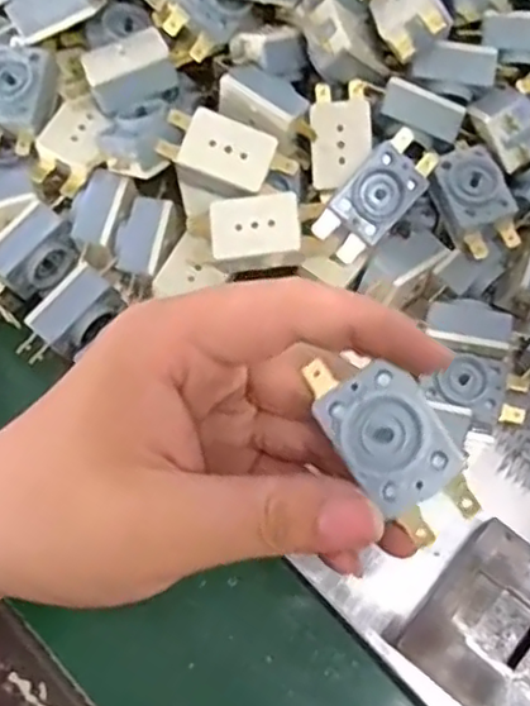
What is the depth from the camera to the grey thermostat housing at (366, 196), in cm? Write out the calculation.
Opposite edges: (436, 154), (340, 263)
Actual span across the line of sight ~ 6.1 cm
Span in the image = sqrt((436 - 340)**2 + (263 - 154)**2) = 145 px
Focal length ~ 760 px
Depth = focal length * actual span / span in the image = 760 * 6.1 / 145 = 32.0 cm
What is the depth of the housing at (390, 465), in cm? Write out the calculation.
Opposite edges: (318, 360), (432, 543)
Actual span across the line of sight ~ 5.6 cm
Span in the image = sqrt((432 - 318)**2 + (543 - 360)**2) = 216 px
Depth = focal length * actual span / span in the image = 760 * 5.6 / 216 = 19.7 cm
